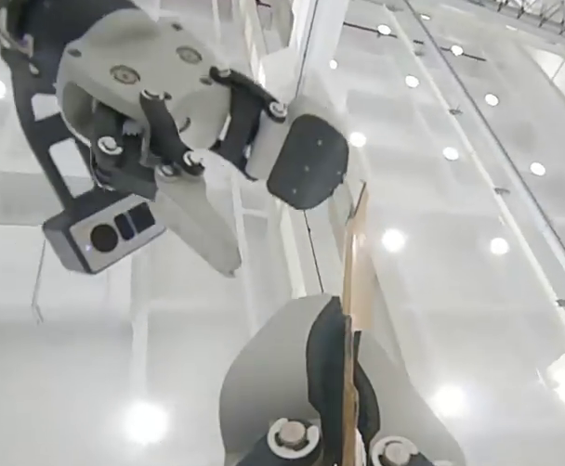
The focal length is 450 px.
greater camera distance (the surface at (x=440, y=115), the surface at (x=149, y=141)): The surface at (x=440, y=115)
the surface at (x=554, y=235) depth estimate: 4.55 metres
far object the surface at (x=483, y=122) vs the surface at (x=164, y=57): The surface at (x=483, y=122)
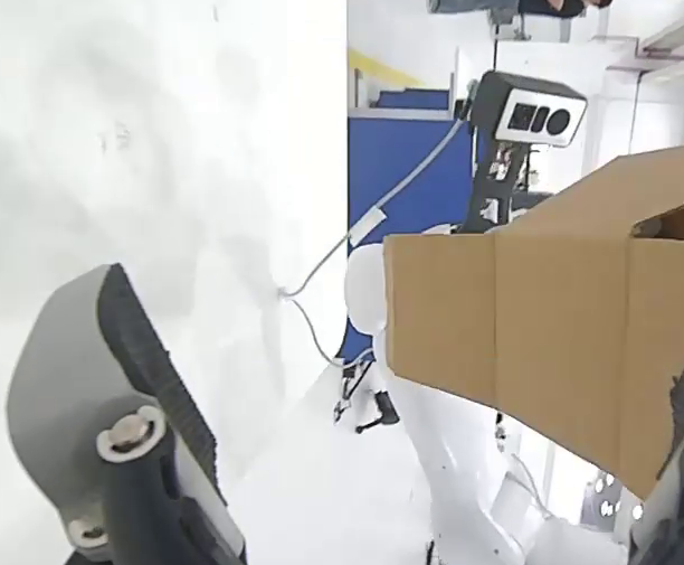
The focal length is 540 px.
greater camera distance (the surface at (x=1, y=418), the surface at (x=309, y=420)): The surface at (x=309, y=420)
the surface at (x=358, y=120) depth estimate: 1.20 metres
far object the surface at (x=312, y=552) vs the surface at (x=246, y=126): The surface at (x=312, y=552)
